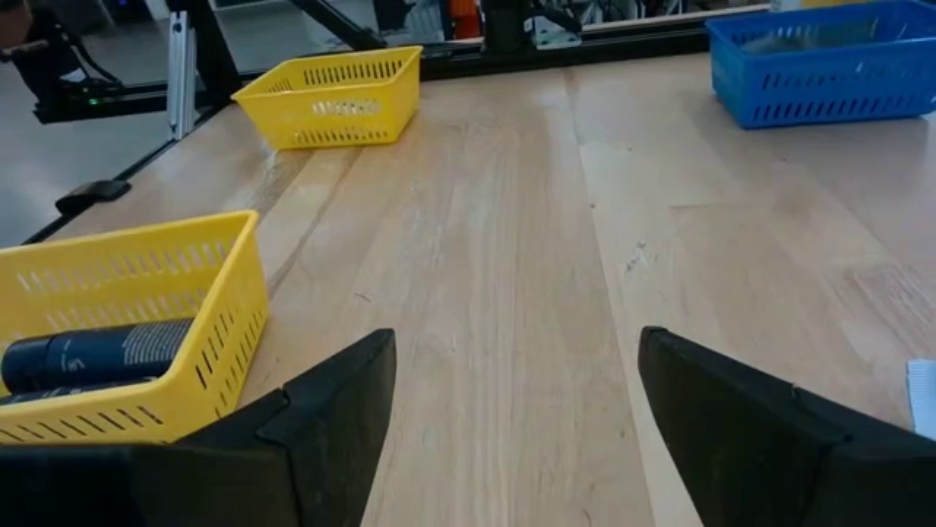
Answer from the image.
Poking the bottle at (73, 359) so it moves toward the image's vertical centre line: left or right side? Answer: left
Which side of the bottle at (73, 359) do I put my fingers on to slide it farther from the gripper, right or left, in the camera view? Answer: right
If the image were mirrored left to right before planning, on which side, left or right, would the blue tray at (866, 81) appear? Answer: left
